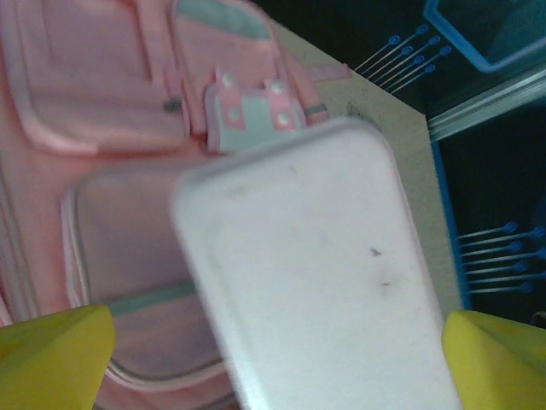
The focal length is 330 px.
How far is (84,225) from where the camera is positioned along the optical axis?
192mm

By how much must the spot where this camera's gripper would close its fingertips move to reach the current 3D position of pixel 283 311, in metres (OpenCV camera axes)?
(0.003, 0.010, 0.044)

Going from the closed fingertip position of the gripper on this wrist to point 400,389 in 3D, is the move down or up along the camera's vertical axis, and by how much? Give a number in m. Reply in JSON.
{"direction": "down", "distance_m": 0.048}

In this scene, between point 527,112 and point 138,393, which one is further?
point 527,112

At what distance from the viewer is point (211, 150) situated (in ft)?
0.89

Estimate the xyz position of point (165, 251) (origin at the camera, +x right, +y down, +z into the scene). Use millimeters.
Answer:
(-71, 31, 218)

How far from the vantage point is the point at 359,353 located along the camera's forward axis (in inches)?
5.58

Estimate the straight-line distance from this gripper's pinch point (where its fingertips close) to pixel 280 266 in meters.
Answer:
0.04

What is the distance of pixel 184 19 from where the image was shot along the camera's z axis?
0.29 m

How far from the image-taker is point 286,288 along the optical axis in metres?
0.14

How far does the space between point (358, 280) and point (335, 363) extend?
0.128ft

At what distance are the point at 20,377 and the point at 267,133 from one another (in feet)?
0.87

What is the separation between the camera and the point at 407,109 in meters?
0.70

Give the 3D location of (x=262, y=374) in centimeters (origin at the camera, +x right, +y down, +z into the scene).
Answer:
(-0.5, 7.3, 14.2)

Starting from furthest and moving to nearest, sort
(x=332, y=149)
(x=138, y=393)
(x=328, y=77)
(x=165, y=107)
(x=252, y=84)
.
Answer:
(x=328, y=77), (x=252, y=84), (x=165, y=107), (x=138, y=393), (x=332, y=149)

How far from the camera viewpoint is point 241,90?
0.30m

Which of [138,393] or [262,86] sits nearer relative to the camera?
[138,393]

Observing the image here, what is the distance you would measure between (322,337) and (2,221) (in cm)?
17.3

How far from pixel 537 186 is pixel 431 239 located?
0.22 meters

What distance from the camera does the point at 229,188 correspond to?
0.13m

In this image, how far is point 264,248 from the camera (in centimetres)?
13.1

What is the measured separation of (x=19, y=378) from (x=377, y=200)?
0.12m

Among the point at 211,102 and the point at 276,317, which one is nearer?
the point at 276,317

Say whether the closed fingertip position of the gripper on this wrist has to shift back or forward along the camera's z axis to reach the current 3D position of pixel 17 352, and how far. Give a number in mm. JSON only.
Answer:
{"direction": "back", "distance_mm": 26}

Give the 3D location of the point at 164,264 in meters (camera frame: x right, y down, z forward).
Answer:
(-0.071, 0.039, 0.215)

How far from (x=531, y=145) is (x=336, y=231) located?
0.68m

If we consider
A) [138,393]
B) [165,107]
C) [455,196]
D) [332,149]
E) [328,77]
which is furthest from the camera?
[455,196]
